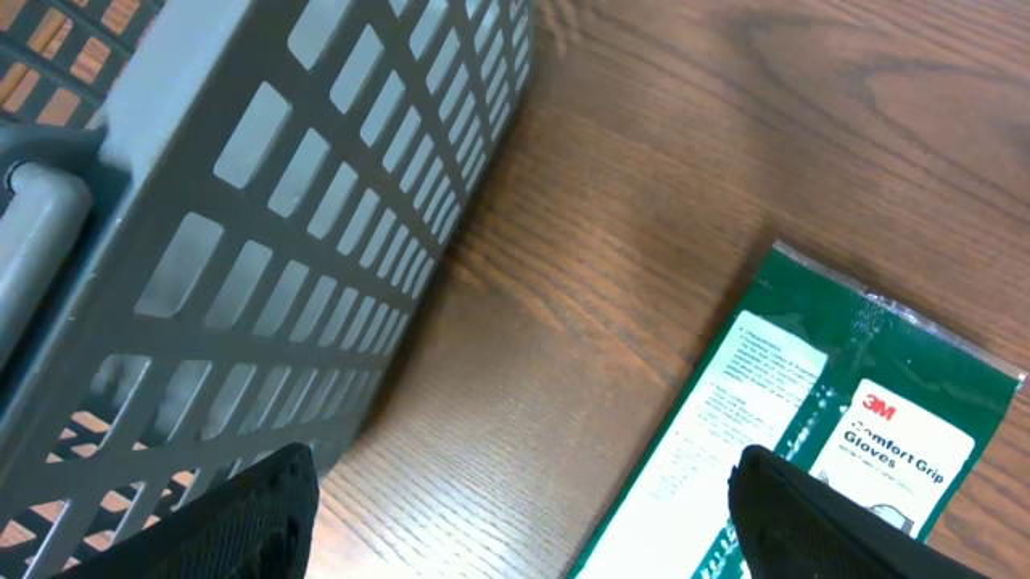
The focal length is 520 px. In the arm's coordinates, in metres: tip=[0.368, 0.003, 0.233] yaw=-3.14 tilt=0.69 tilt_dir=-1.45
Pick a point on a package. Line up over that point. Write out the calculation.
Package: pixel (834, 380)
Going straight down, the gripper lands at: (554, 431)
Offset right in the picture: about 0.152 m
Offset up in the picture: about 0.030 m
Picture right, in the arm's axes = (cos(yaw), sin(yaw)) = (cos(-3.14), sin(-3.14)) = (-1.000, -0.002)
Picture up, in the arm's axes = (-sin(yaw), cos(yaw)) = (0.002, -1.000)
Move = offset right * picture right + offset up * picture up = 0.152 * (-1.000, -0.002) + 0.030 * (0.002, -1.000) = (-0.152, -0.030) m
New position = tip + move = (0.368, 0.003) + (-0.152, -0.030) = (0.216, -0.027) m
Length of the move = sqrt((-0.152)^2 + (-0.030)^2) = 0.155 m
Lined up to begin with (within 0.02 m)? 0.155 >= 0.02, so no
